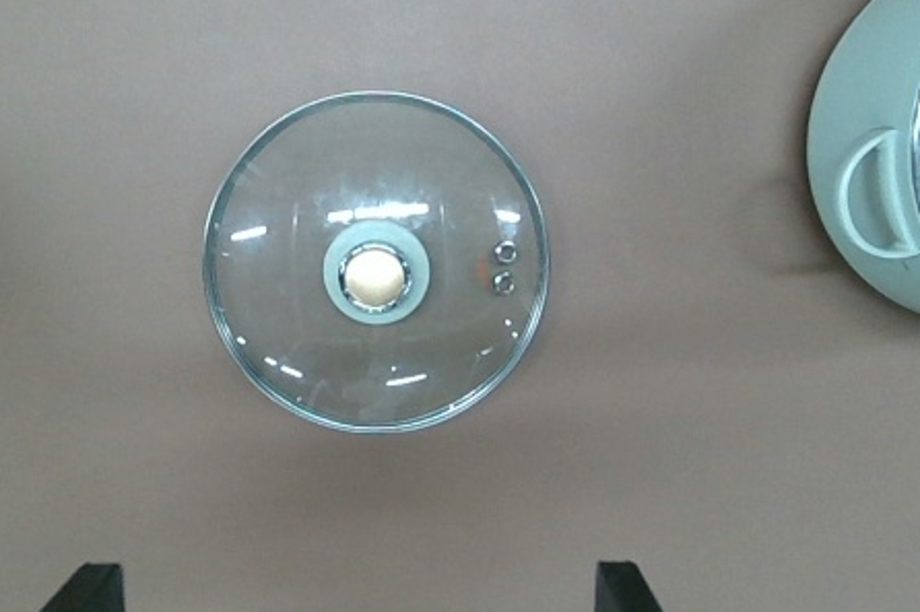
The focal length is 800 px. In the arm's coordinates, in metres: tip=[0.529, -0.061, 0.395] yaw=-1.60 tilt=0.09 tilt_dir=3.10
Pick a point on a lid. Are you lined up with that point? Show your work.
Lid: pixel (376, 244)
Spot straight below the gripper: (397, 278)
Offset right in the image ≈ -0.015 m
Offset up in the image ≈ 0.021 m
Image right, in the arm's axes = (cos(yaw), sin(yaw)) = (cos(-1.60), sin(-1.60)) = (-0.029, -1.000)
Image up, in the arm's axes = (-sin(yaw), cos(yaw)) = (1.000, -0.029)
Move = offset right × image right + offset up × image up = -0.015 × (-0.029, -1.000) + 0.021 × (1.000, -0.029) = (0.021, 0.014) m
Target = tip + move = (0.529, -0.061) + (0.021, 0.014) = (0.550, -0.047) m
Length of the move = √(0.021² + 0.014²) = 0.025 m
Lined up (within 0.02 m)? 0.025 ≥ 0.02, so no
